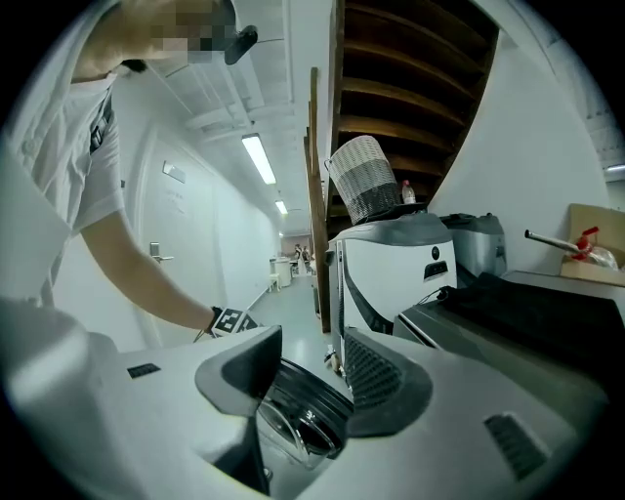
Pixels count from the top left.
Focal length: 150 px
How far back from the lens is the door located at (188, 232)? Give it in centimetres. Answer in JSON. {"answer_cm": 115.1}
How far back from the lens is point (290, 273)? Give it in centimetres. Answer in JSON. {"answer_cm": 410.5}
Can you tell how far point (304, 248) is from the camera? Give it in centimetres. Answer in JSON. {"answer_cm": 404.6}
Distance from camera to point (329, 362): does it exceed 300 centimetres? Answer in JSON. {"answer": false}
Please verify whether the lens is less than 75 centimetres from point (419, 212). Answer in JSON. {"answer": true}
